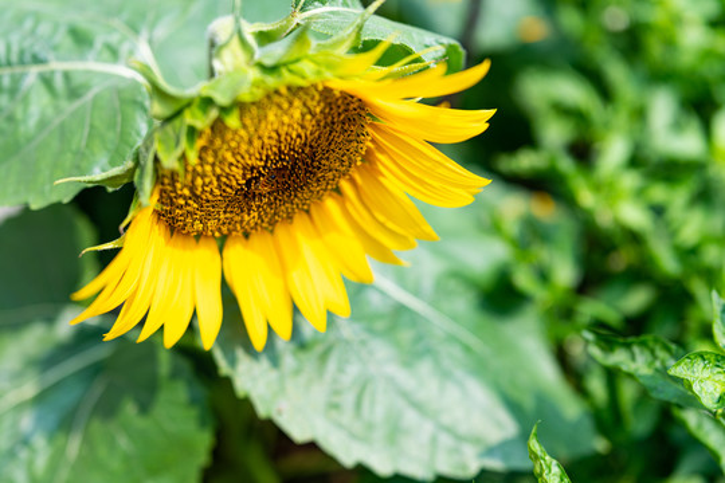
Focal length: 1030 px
<question>What's the physical length of the yellow petal at 418,83? Use a full sentence.</question>
<answer>The object referred to as the yellow petal at 418,83 is roughly 0.060 meters long.</answer>
<question>Now determine: the green leaf at 385,32 or the dark green leaf at 416,370, which is farther from the camera? Use a full sentence.</question>
<answer>Comparing how far the green leaf at 385,32 and the dark green leaf at 416,370 are from the camera, the farther is the dark green leaf.</answer>
<question>Longest visible extent of the flower disk florets at 266,164? Use a full sentence.</question>
<answer>The true length of the flower disk florets at 266,164, not its pixel size, is 0.099 meters.</answer>
<question>Across, is the dark green leaf at 416,370 bigger than 0.4 meters? (yes/no)</question>
<answer>no</answer>
